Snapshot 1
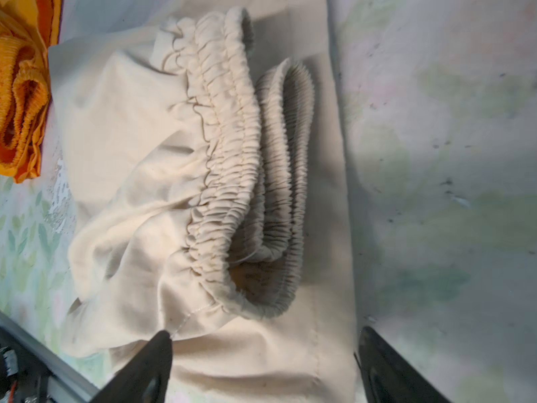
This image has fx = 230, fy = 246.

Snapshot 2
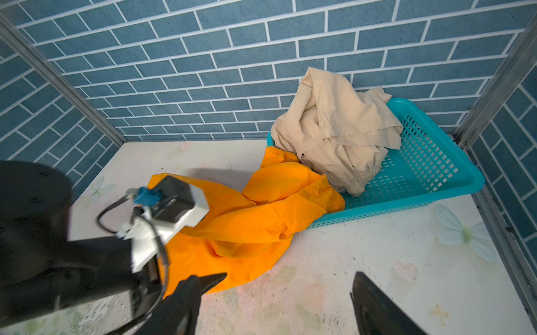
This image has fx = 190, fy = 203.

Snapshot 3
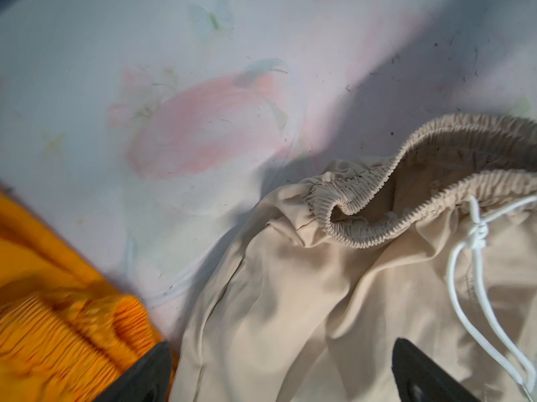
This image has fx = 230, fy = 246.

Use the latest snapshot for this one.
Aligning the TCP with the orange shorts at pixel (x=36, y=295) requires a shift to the left.
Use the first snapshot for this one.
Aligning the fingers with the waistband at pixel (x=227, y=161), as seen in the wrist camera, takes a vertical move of 2 inches up.
